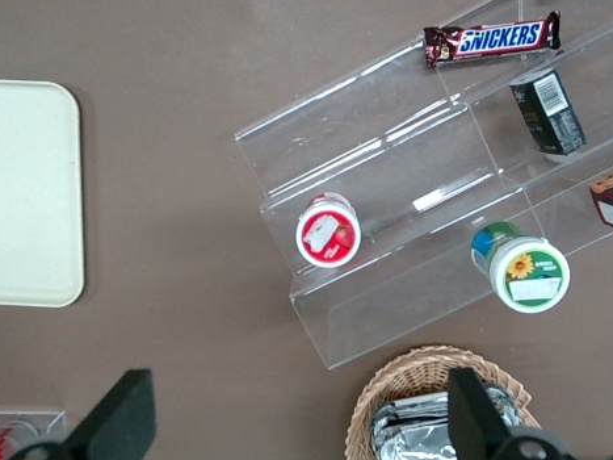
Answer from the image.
<question>What's the camera's distance to the spot at (155, 267), in centimetres?</question>
<answer>approximately 61.4 cm</answer>
<question>How far away does the spot at (306, 105) sit from the point where this was shot, in centimetres?</question>
<answer>approximately 55.1 cm</answer>
<question>Could you estimate how far the spot at (394, 28) is from the camera, in centimetres?</question>
<answer>approximately 53.0 cm</answer>
<question>Need depth of the spot at (345, 316) from the camera. (in centimetres)</question>
<answer>approximately 57.9 cm</answer>
